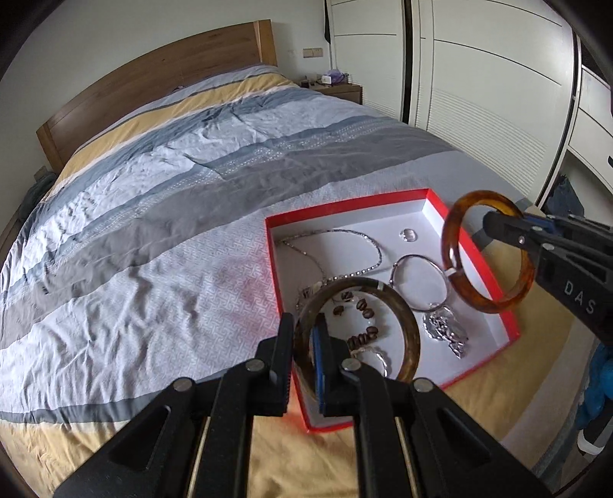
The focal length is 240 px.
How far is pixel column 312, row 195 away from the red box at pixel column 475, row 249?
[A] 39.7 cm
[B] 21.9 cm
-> B
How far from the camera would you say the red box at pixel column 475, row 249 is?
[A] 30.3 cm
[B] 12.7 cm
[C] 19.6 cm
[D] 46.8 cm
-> C
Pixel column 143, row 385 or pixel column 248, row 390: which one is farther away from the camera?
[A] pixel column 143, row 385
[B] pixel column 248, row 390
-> A
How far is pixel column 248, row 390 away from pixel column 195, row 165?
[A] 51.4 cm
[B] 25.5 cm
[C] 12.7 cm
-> A
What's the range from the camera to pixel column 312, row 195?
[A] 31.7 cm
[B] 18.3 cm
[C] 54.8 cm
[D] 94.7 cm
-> A
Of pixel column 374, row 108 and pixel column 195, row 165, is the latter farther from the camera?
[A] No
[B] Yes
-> A
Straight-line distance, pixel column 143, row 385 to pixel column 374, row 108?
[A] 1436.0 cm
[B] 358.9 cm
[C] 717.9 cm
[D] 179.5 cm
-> D
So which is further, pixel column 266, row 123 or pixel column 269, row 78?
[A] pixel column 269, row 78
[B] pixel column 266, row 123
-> A
